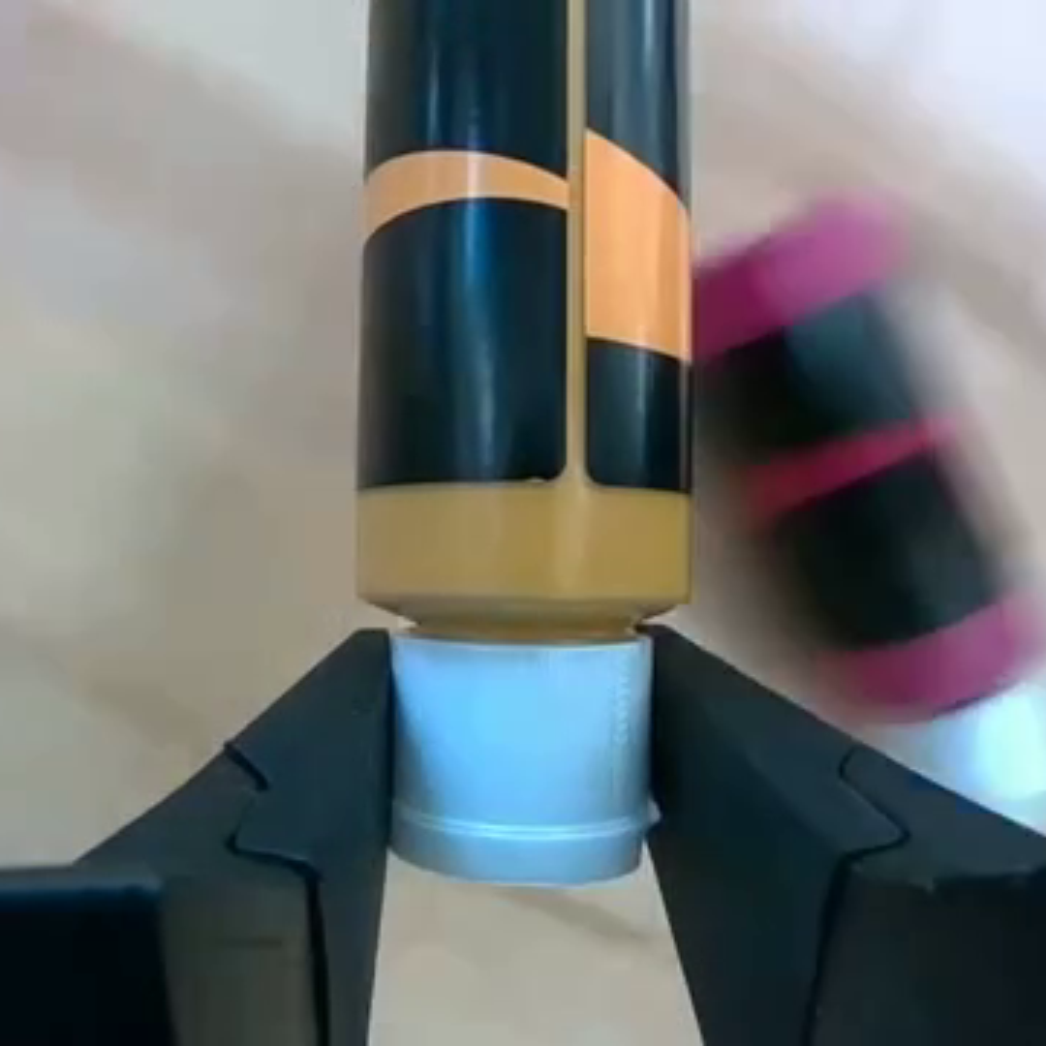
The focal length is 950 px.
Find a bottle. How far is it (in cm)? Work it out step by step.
Position in the image: (524, 257)
Edges: (358, 441), (687, 441)
Span in the image = 687 - 358 = 329 px
True span ≈ 3.2 cm
Depth = focal length · true span / span in the image = 950 · 3.2 / 329 = 9.2 cm
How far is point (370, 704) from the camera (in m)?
0.084
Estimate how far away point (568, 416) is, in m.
0.086
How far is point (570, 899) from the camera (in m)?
0.155
